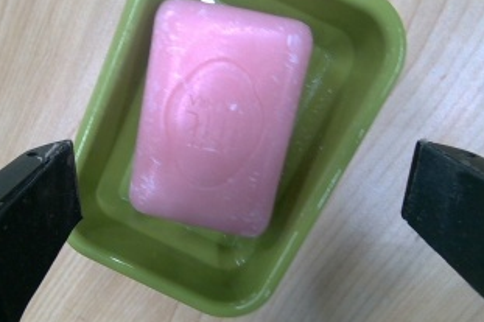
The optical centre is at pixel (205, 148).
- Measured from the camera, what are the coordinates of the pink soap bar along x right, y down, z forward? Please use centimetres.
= (0.8, -3.0, 10.5)
